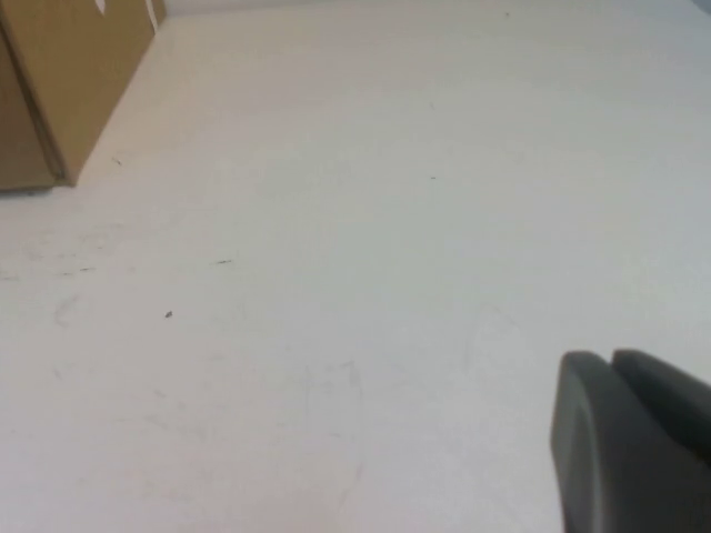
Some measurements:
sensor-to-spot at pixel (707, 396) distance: 9.1 cm
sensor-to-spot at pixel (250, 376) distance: 31.9 cm
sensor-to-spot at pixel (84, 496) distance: 27.4 cm
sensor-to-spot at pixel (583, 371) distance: 10.1 cm
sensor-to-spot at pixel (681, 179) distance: 42.5 cm
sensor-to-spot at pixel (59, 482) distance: 28.1 cm
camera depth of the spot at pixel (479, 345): 32.4 cm
